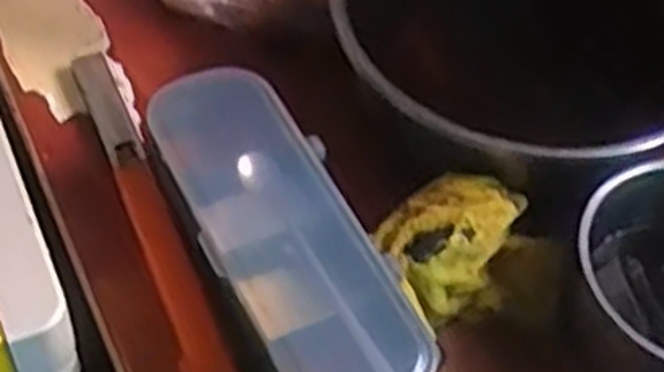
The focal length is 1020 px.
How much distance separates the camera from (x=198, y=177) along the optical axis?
696 millimetres

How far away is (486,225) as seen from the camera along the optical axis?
633mm

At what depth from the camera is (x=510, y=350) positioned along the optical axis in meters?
0.67

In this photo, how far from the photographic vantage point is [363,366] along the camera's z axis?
21.98 inches

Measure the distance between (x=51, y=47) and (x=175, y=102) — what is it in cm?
15.8

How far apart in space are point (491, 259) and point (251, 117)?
182 mm

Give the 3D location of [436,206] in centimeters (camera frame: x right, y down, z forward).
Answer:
(6.5, 1.3, 64.3)

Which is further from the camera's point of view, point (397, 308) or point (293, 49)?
point (293, 49)

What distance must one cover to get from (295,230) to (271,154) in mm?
77

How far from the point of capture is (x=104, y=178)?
2.413ft

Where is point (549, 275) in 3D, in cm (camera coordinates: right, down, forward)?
(14.1, 5.9, 66.5)

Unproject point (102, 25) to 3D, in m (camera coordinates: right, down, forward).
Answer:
(-0.183, -0.128, 0.816)

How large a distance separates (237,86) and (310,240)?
126mm

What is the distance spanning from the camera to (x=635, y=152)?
638 millimetres

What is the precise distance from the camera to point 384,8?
2.581ft

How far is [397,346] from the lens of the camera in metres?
0.56

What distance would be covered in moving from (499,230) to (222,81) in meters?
0.21

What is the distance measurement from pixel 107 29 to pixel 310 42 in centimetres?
16.1

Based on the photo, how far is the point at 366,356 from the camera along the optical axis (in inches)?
22.03
